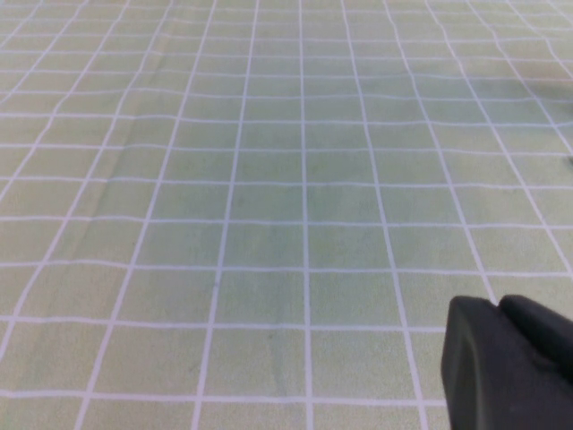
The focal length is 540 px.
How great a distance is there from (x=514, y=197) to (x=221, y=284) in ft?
0.609

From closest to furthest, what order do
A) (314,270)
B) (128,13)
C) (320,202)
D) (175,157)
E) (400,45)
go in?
(314,270) → (320,202) → (175,157) → (400,45) → (128,13)

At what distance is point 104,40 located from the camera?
1.803ft

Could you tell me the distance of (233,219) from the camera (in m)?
0.338

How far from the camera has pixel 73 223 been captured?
0.346m

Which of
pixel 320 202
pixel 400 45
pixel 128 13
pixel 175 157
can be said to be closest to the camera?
pixel 320 202

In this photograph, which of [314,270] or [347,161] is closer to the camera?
[314,270]

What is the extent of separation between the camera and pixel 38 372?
265 millimetres

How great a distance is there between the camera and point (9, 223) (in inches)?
13.79

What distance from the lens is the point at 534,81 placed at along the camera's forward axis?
446mm

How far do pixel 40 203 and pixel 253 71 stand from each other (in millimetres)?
218

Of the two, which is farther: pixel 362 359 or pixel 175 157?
pixel 175 157

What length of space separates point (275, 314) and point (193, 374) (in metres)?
0.050

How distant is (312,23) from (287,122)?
7.26 inches

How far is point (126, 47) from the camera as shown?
1.757 ft

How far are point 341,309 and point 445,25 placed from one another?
14.63 inches

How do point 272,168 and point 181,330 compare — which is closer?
point 181,330

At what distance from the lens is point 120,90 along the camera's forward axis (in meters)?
0.471

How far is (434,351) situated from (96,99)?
1.147ft

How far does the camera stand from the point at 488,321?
0.330ft

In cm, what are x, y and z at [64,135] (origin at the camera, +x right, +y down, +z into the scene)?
(-17.3, -6.5, 42.2)

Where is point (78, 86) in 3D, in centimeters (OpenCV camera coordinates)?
(-18.4, -11.7, 48.0)

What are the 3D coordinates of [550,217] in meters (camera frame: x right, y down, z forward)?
(0.152, -0.002, 0.319)
